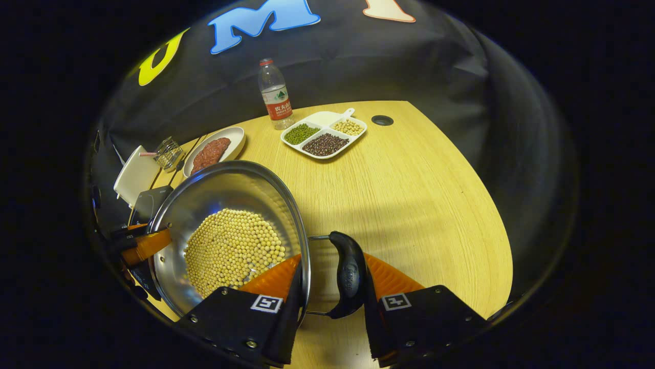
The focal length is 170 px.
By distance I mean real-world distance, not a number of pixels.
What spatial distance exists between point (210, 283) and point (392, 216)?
0.278 m

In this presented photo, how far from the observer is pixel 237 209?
218 millimetres

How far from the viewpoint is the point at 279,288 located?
7.9 cm

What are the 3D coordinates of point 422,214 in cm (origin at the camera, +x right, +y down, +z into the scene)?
(13.0, 4.0, 19.7)

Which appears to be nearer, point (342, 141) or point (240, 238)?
point (240, 238)

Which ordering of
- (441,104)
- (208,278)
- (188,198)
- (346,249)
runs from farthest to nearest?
(441,104) > (188,198) > (208,278) > (346,249)

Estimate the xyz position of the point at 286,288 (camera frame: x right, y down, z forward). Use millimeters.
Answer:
(-25, 68, 80)

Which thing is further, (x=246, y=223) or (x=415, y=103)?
(x=415, y=103)

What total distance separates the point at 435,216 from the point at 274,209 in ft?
0.706

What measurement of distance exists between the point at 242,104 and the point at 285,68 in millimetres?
199

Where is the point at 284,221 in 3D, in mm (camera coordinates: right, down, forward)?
(-51, 43, 183)

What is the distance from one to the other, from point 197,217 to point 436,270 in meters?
0.358

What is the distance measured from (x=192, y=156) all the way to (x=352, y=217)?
19.48 inches

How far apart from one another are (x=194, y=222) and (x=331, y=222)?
22.8 centimetres

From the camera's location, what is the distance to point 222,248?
182 millimetres

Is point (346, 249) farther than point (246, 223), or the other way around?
point (246, 223)

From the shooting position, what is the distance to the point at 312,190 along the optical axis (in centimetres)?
25.7

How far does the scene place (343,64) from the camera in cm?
34.2

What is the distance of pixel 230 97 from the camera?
0.395m

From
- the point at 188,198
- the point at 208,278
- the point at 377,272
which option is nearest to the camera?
the point at 377,272

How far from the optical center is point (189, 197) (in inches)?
7.52

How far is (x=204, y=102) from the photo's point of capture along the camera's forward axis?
37.4 cm

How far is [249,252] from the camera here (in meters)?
0.177
